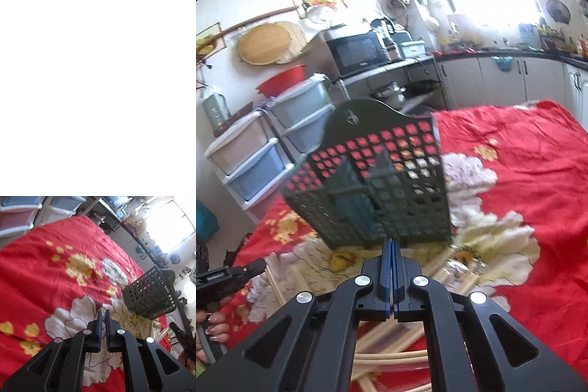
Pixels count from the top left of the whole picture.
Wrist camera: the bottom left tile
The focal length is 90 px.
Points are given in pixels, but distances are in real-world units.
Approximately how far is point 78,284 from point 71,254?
0.067 m

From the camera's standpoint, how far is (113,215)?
4.472ft

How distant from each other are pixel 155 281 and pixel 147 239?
2329 millimetres

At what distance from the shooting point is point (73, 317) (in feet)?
0.380

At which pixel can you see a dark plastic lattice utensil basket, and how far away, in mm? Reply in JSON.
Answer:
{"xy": [147, 294], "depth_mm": 186}

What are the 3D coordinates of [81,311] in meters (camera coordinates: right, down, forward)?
(-0.023, 0.025, 0.128)

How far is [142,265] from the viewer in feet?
5.536

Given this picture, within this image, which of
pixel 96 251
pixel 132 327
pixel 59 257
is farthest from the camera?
pixel 96 251

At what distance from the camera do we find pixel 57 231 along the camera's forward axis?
0.595 ft

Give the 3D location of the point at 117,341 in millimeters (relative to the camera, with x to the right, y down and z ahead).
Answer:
(16, 39, 69)

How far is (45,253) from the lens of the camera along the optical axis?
13.6cm

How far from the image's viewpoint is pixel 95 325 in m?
0.090

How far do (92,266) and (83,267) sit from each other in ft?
0.077

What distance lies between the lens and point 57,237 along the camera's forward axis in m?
0.170

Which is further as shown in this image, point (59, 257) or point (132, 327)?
point (132, 327)

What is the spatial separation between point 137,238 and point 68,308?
1.910 meters

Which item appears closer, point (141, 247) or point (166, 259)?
point (141, 247)

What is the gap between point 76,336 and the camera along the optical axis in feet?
0.230
